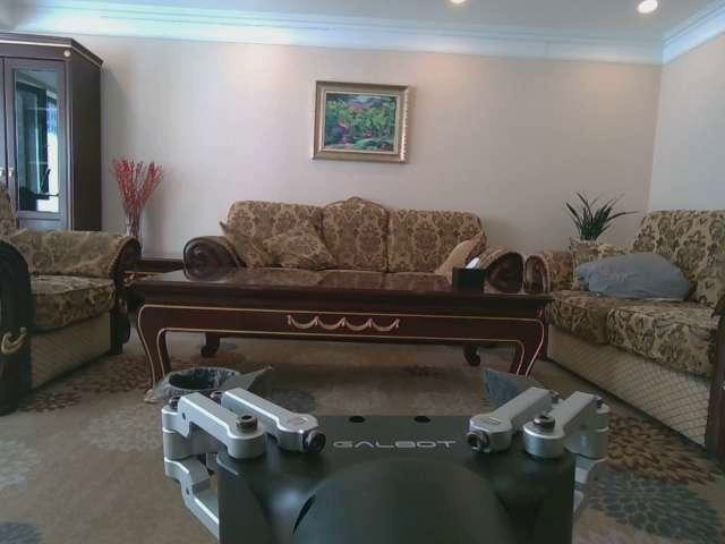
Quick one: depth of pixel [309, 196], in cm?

381.5 cm

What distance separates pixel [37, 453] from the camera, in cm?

136.8 cm

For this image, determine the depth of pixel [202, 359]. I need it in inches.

95.1 in

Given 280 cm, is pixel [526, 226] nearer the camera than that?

no

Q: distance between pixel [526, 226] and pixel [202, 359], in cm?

288.1 cm

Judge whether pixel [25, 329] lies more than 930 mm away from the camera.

yes

